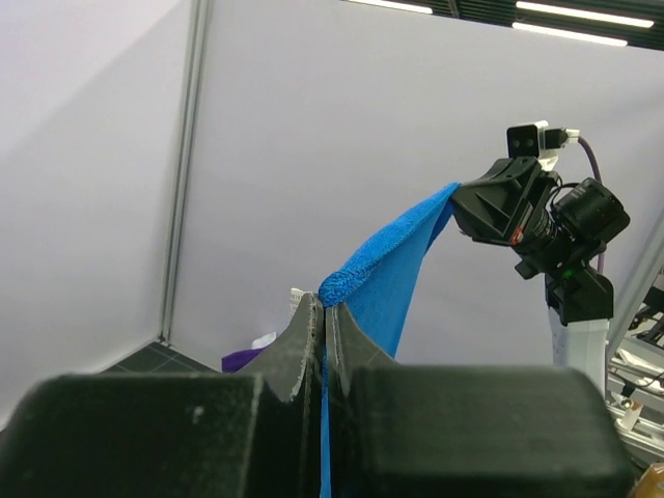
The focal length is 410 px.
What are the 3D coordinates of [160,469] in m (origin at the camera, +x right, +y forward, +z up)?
(-0.012, 0.029, -0.016)

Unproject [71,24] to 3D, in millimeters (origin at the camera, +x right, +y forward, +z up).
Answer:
(-442, 679, 382)

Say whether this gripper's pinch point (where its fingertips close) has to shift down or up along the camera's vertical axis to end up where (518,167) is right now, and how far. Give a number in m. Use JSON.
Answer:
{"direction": "up", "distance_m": 0.110}

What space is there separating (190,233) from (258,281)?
230 mm

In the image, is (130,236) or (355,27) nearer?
(355,27)

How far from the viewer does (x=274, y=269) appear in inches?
40.22

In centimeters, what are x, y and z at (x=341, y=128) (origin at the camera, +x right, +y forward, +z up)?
(1.9, 88.0, 26.6)

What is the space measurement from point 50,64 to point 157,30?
25.3 centimetres

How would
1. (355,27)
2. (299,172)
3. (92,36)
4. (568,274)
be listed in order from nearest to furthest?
(568,274) < (92,36) < (355,27) < (299,172)

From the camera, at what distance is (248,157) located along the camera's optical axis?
97.3 cm

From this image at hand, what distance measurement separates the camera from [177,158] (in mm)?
1021

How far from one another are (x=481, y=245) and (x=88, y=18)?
2.765 ft

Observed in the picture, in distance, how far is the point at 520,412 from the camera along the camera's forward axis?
0.105 ft

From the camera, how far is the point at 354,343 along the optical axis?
0.305ft

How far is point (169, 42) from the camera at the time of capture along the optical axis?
0.88 m

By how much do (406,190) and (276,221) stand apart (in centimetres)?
32.2

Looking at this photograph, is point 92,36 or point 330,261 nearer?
point 92,36

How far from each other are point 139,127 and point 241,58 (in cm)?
27.4

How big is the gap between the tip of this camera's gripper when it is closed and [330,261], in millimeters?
815

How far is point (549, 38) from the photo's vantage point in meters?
0.71

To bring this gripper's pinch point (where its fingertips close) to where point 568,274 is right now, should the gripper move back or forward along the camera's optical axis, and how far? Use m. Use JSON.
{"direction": "forward", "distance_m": 0.343}

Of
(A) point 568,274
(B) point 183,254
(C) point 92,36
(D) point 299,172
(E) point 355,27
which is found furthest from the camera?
(B) point 183,254

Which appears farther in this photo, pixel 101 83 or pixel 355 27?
pixel 355 27

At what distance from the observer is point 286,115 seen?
916mm

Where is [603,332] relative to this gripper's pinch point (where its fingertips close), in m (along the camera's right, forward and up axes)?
(0.344, 0.359, -0.084)

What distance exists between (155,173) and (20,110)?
33.1 cm

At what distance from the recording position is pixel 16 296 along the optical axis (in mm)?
740
